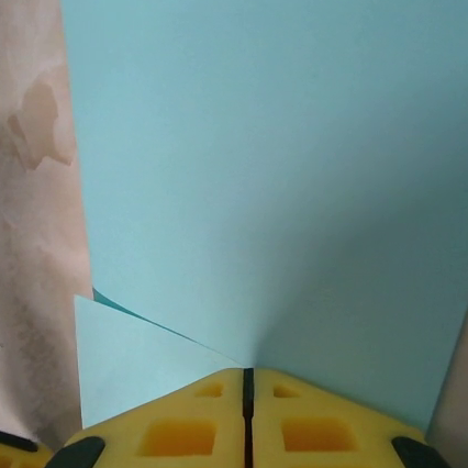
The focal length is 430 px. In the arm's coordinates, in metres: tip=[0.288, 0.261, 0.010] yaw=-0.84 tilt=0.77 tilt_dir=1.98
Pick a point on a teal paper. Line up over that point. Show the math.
Teal paper: at (298, 129)
Going straight down, the gripper lands at: (258, 386)
Error right in the image ≈ 0.010 m
Error up in the image ≈ 0.055 m
Image right, in the arm's axes = (cos(yaw), sin(yaw)) = (cos(-0.84), sin(-0.84)) = (0.667, -0.745)
Image up, in the arm's axes = (-sin(yaw), cos(yaw)) = (0.745, 0.667)
Move = error right · image right + error up · image up = 0.010 · (0.667, -0.745) + 0.055 · (0.745, 0.667) = (0.048, 0.029) m
Goal = tip + move = (0.288, 0.261) + (0.048, 0.029) = (0.336, 0.290) m
Distance to move = √(0.048² + 0.029²) = 0.056 m
Lined up to begin with (within 0.02 m)? 0.056 ≥ 0.02, so no
